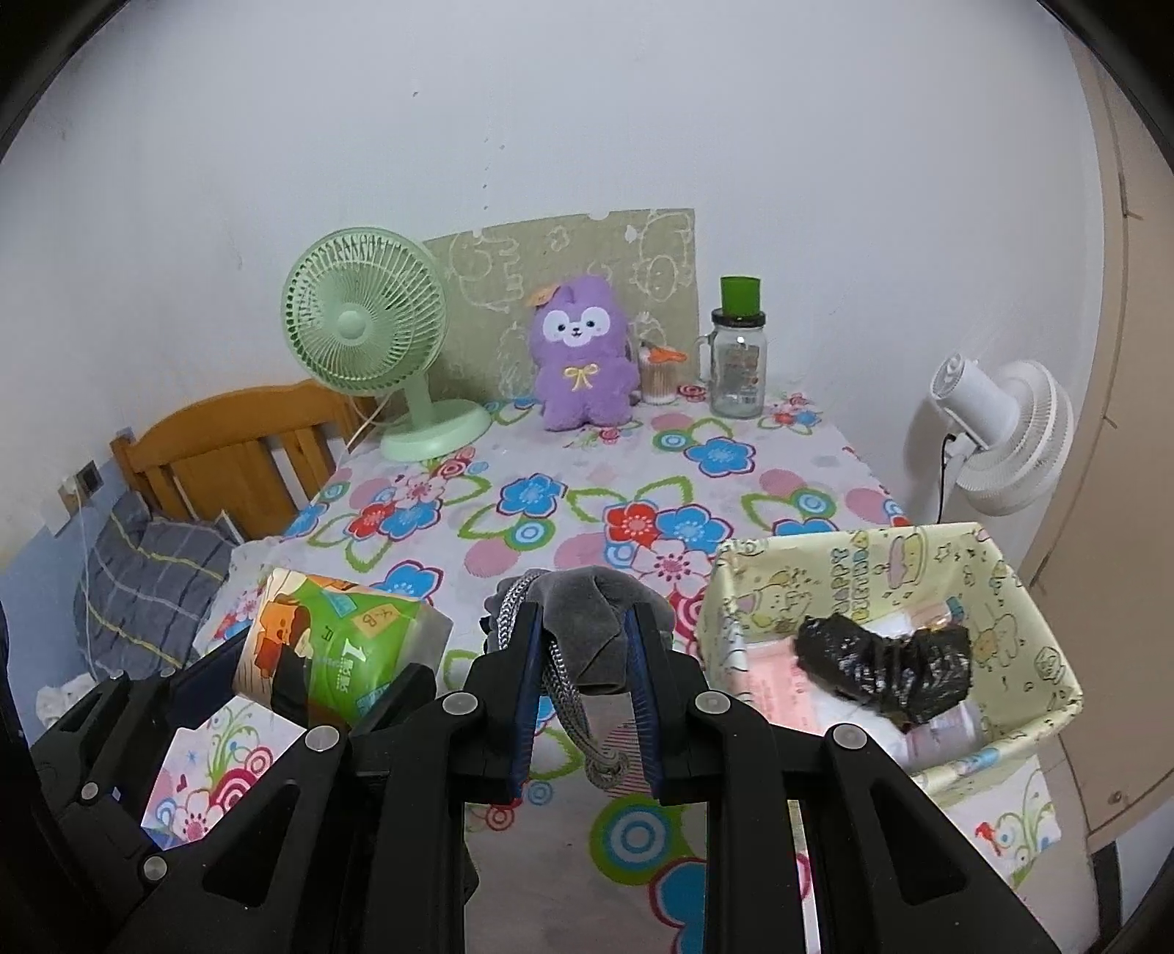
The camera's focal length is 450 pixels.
Prompt: Suppose the planner flips the frame vertically. Which side, right or left, holds the green desk fan?
(A) right (B) left
Response: (B) left

Prompt: Is it accurate to tell a viewer of this photo that the green lid sits on the right side of the green desk fan?
(A) yes (B) no
Response: (A) yes

